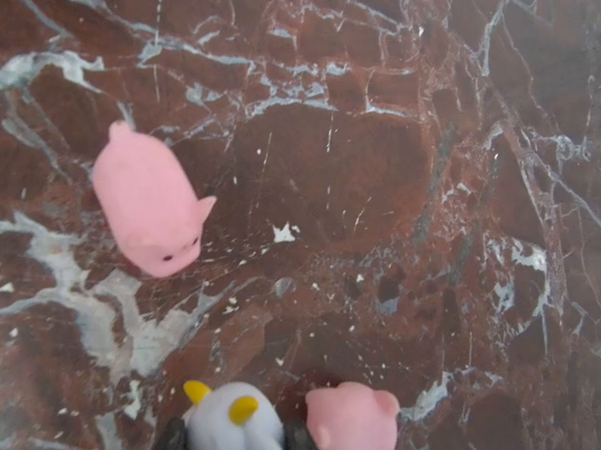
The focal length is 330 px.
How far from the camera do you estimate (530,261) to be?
0.294 m

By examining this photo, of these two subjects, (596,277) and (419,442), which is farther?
(596,277)

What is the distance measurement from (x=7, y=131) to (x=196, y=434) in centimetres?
10.9

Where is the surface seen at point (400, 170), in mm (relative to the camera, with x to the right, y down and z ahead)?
(56, -29, 213)

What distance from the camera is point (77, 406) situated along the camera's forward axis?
0.096m

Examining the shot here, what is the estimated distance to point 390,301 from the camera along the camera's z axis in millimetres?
196

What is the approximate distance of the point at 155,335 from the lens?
0.116m

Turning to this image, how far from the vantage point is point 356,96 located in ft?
0.646

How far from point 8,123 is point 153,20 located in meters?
0.069

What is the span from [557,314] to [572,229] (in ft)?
0.250

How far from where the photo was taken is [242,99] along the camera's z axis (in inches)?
5.97

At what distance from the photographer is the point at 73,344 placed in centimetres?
9.8

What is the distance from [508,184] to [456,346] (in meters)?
0.127

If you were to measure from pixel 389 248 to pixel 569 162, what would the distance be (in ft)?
0.807

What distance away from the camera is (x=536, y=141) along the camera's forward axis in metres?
0.318

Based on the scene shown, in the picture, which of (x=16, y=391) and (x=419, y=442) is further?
(x=419, y=442)

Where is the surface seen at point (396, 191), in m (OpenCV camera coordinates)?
(0.052, -0.018, 0.209)

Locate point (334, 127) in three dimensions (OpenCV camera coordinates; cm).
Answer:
(1.6, -4.8, 18.5)

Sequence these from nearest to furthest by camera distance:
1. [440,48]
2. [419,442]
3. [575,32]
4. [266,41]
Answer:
1. [266,41]
2. [419,442]
3. [440,48]
4. [575,32]

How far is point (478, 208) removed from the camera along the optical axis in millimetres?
258

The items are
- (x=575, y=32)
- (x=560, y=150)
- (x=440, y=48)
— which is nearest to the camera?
(x=440, y=48)

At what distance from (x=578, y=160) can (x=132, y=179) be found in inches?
15.81

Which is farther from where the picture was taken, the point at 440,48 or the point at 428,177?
the point at 440,48
